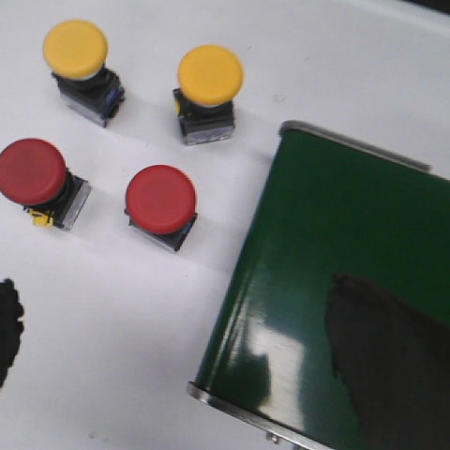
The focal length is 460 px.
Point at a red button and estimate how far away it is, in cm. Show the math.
Pixel: (160, 192)
Endpoints: (126, 199), (195, 199)
Size in pixels = 195 - 126 = 69 px
True size ≈ 3.7 cm
Depth = focal length × true size / size in pixels = 460 × 3.7 / 69 = 24.7 cm
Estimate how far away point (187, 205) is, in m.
0.244
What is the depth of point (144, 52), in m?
0.351
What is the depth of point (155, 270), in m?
0.308
